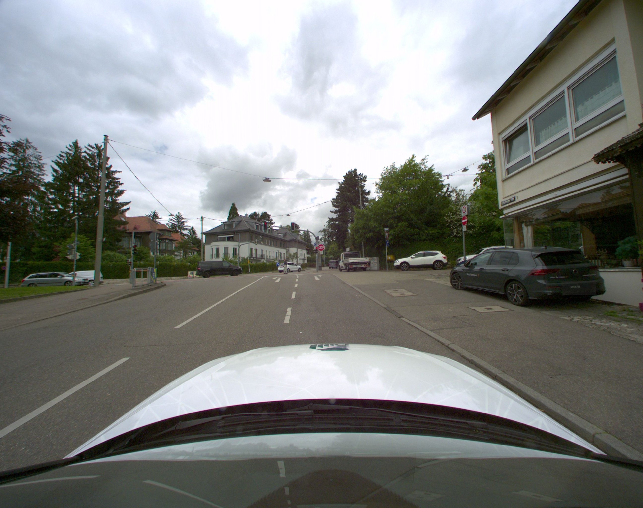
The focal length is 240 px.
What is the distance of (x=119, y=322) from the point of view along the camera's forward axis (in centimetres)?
597

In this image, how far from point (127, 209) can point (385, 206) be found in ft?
157

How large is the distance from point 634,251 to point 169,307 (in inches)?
454

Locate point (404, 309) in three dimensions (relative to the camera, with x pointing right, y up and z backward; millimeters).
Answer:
(2092, -1499, -6401)

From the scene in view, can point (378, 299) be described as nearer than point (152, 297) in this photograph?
Yes

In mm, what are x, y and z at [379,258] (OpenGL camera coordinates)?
(5935, -599, -26863)

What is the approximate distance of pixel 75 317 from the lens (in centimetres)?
703

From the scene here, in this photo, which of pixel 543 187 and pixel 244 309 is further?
pixel 543 187

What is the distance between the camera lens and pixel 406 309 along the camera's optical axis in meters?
6.39

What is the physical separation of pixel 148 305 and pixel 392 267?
2154 centimetres

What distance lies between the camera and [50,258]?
120 feet

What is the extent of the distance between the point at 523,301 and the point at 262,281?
1309cm

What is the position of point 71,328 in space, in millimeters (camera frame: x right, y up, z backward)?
(-5983, -1766, -5659)

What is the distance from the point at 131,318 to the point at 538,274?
1013 centimetres

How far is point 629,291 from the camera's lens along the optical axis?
5.50 m

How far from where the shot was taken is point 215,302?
827cm

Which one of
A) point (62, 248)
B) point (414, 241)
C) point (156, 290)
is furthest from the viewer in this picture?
point (62, 248)

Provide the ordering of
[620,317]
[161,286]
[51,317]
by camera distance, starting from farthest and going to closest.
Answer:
[161,286] → [51,317] → [620,317]

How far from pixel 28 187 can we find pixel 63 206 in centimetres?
3713

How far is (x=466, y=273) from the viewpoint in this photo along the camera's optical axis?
8.22m

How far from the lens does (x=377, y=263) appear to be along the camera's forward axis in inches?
1053

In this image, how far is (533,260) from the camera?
5.87 metres

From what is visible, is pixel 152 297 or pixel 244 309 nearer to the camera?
pixel 244 309
